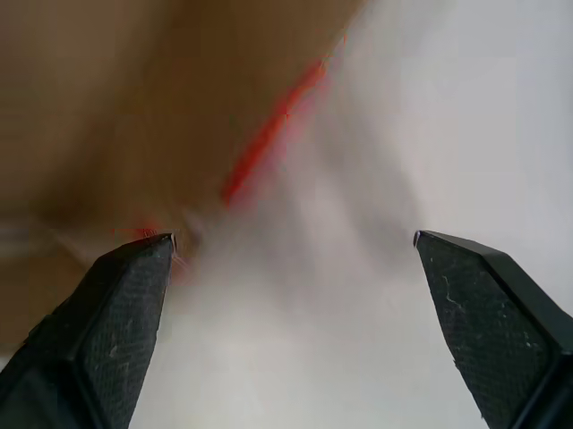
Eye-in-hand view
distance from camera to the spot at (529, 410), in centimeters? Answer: 6.0 cm.
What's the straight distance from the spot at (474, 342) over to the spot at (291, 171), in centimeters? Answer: 7.3 cm.
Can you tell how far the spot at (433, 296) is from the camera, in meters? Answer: 0.091 m.
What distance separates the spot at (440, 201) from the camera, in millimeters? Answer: 110 mm.
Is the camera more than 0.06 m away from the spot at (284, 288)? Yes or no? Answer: Yes.
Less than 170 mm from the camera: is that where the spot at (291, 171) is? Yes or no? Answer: Yes.
